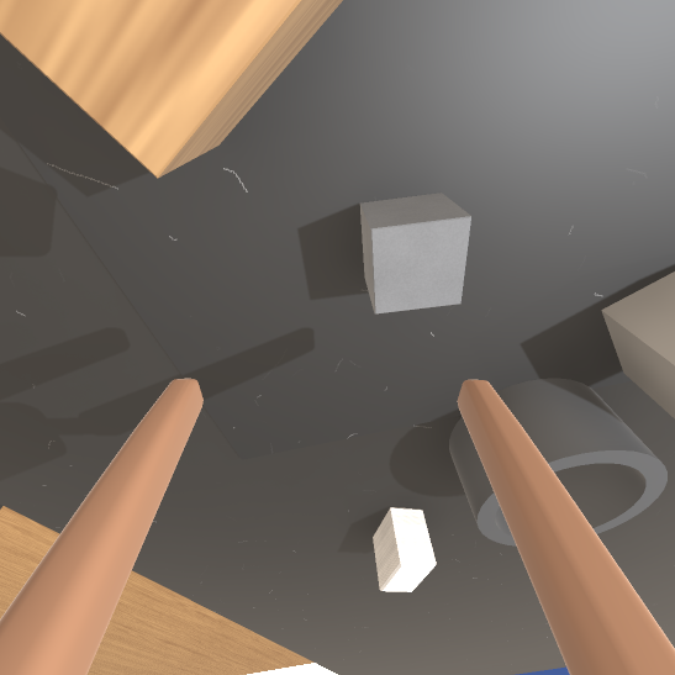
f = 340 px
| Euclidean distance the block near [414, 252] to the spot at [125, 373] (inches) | 6 |
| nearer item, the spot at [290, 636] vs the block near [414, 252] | block near [414, 252] |
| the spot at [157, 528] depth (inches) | 11 |
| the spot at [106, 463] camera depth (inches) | 9 |
